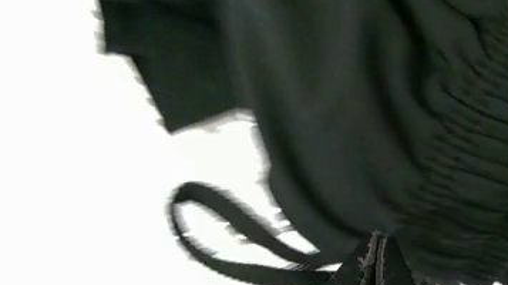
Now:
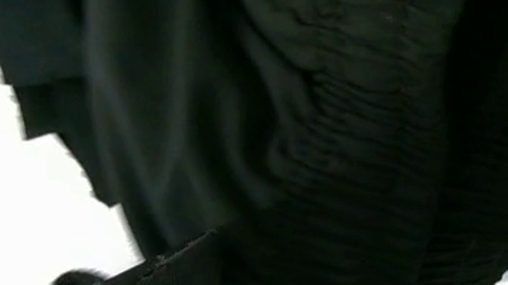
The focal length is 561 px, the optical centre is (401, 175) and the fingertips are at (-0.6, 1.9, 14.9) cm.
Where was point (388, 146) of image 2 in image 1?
out of view
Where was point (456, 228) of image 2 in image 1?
out of view
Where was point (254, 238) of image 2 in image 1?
[399, 166]
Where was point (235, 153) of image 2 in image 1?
[396, 85]
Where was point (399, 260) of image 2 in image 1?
out of view
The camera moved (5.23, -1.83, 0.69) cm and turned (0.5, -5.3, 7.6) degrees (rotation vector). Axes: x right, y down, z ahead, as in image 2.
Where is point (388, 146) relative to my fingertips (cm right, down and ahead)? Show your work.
Same point in image 1: out of view, so can't triangulate
Estimated depth ≈ 12.3 cm
Right of the camera = (x - centre x) × depth / focal length = (388 - 401) × 12.3 / 561 = -0.3 cm
Down from the camera = (y - centre y) × depth / focal length = (146 - 175) × 12.3 / 561 = -0.6 cm
Offset = (right, down, depth) - fingertips = (-0.3, -0.6, 12.3) - (-0.6, 1.9, 14.9) = (0.3, -2.5, -2.6) cm
Is that point where the fingertips would close? no
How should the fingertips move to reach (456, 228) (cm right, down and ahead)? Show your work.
Same point in image 1: out of view, so can't triangulate
Estimated depth ≈ 13.7 cm
Right of the camera = (x - centre x) × depth / focal length = (456 - 401) × 13.7 / 561 = 1.3 cm
Down from the camera = (y - centre y) × depth / focal length = (228 - 175) × 13.7 / 561 = 1.3 cm
Offset = (right, down, depth) - fingertips = (1.3, 1.3, 13.7) - (-0.6, 1.9, 14.9) = (1.9, -0.6, -1.2) cm
Is that point where the fingertips would close? maybe
